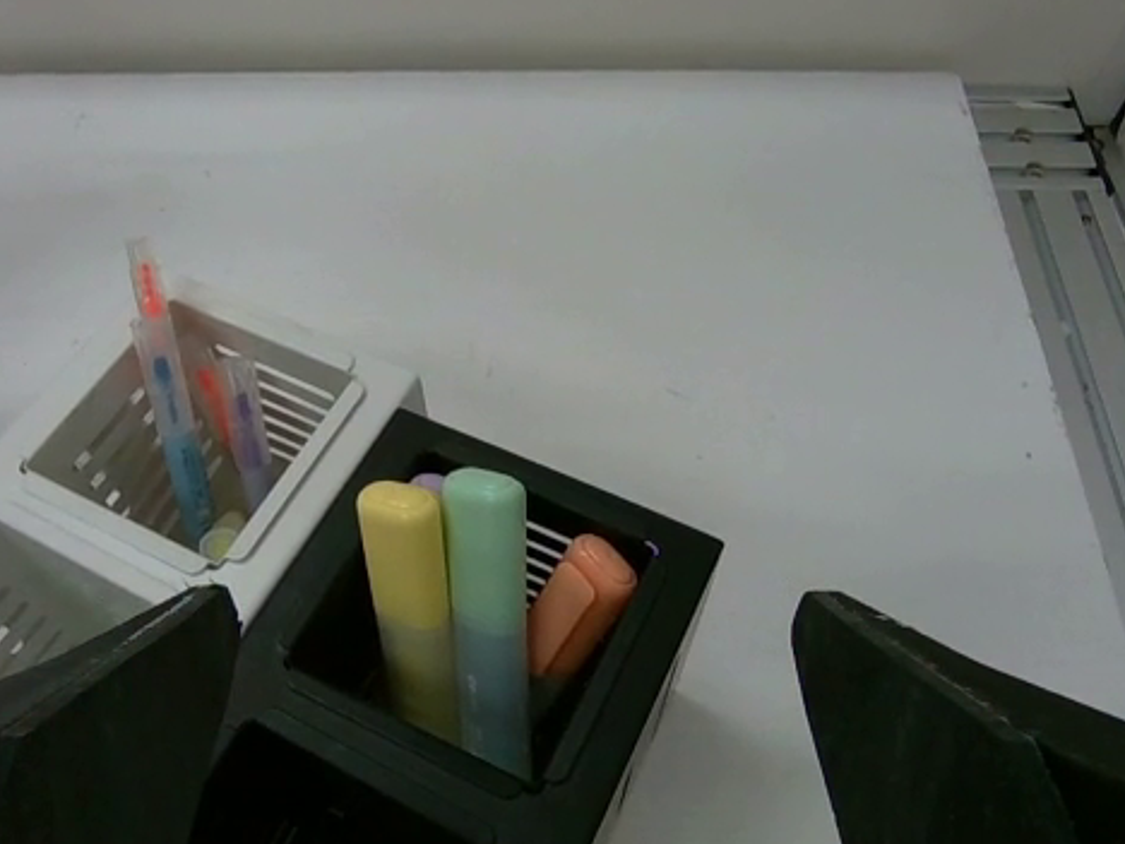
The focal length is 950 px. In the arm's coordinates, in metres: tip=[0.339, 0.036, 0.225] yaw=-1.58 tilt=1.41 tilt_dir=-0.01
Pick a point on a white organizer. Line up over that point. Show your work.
White organizer: at (54, 539)
Spot straight below the gripper: (527, 774)
Gap right in the image ≈ -0.136 m
Gap up in the image ≈ 0.066 m
Image right, in the arm's axes = (cos(yaw), sin(yaw)) = (cos(-1.58), sin(-1.58)) = (-0.009, -1.000)
Image up, in the arm's axes = (-sin(yaw), cos(yaw)) = (1.000, -0.009)
Move = gap right × image right + gap up × image up = -0.136 × (-0.009, -1.000) + 0.066 × (1.000, -0.009) = (0.067, 0.135) m
Target = tip + move = (0.339, 0.036) + (0.067, 0.135) = (0.406, 0.171) m
Length of the move = √(0.067² + 0.135²) = 0.151 m
Lined up already (within 0.02 m)? 0.151 ≥ 0.02, so no
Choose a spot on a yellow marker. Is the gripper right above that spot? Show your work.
Yellow marker: at (397, 515)
Spot straight below the gripper: (527, 774)
Gap right in the image ≈ -0.034 m
Gap up in the image ≈ 0.062 m
Image right, in the arm's axes = (cos(yaw), sin(yaw)) = (cos(-1.58), sin(-1.58)) = (-0.009, -1.000)
Image up, in the arm's axes = (-sin(yaw), cos(yaw)) = (1.000, -0.009)
Move = gap right × image right + gap up × image up = -0.034 × (-0.009, -1.000) + 0.062 × (1.000, -0.009) = (0.062, 0.033) m
Target = tip + move = (0.339, 0.036) + (0.062, 0.033) = (0.401, 0.069) m
Length of the move = √(0.062² + 0.033²) = 0.070 m
Lined up (within 0.02 m)? 0.070 ≥ 0.02, so no
